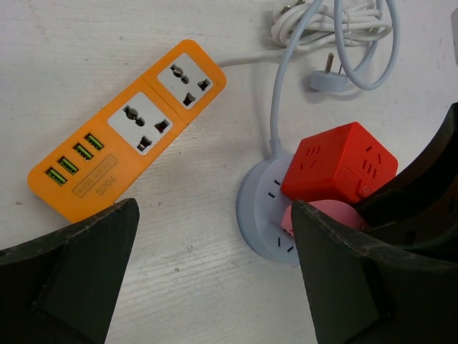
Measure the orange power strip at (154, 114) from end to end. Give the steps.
Physical size ≈ 15.7 cm
Edge pixels: (50, 205), (214, 63)
Size in the image = √((214 - 50)² + (205 - 63)²) = 217 px
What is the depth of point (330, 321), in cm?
9.5
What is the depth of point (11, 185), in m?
0.186
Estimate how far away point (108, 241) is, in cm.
11.4
